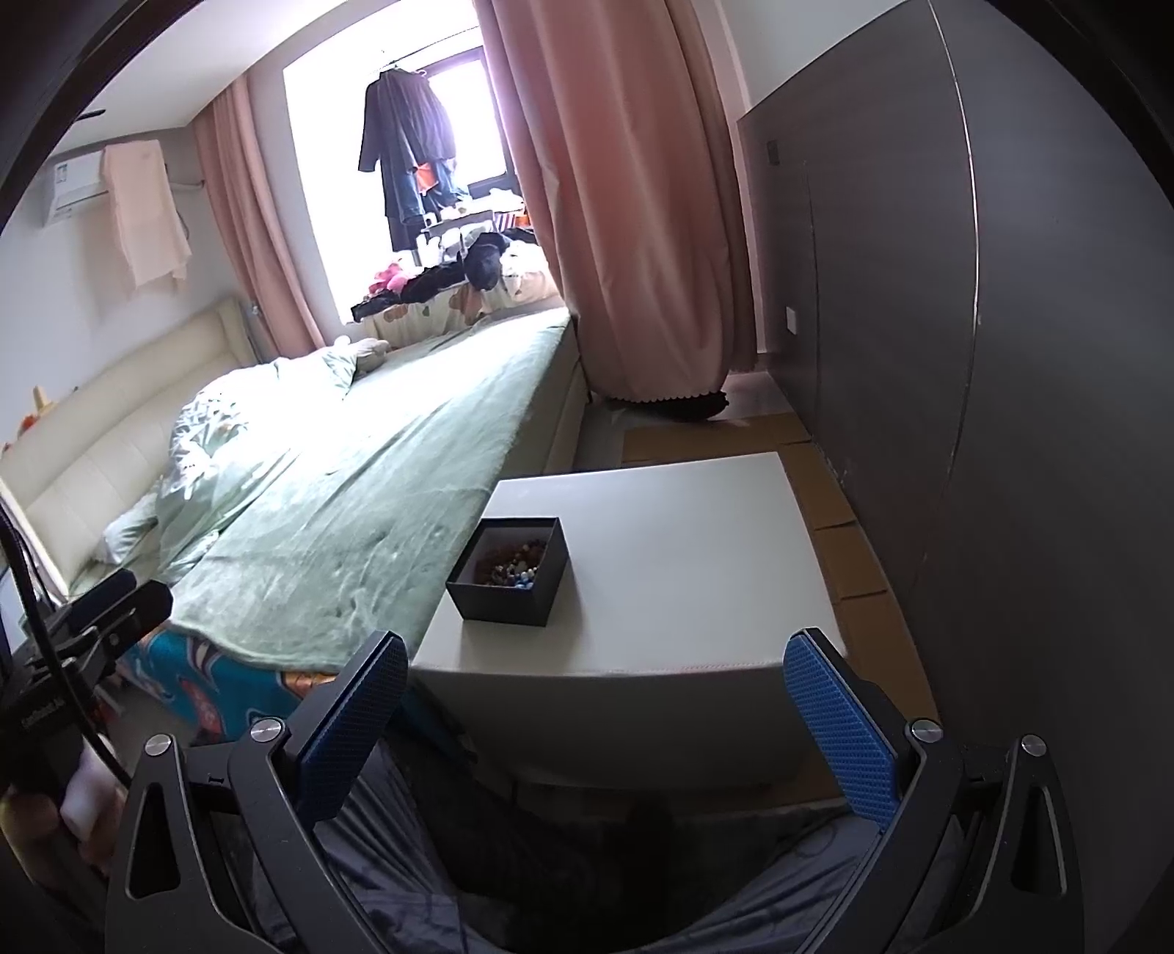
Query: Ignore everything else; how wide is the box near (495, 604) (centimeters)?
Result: approx. 12.3 cm
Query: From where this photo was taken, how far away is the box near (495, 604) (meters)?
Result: approx. 0.461 m
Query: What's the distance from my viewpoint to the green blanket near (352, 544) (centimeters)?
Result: approx. 66.3 cm
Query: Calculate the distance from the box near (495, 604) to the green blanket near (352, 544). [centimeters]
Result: approx. 35.7 cm
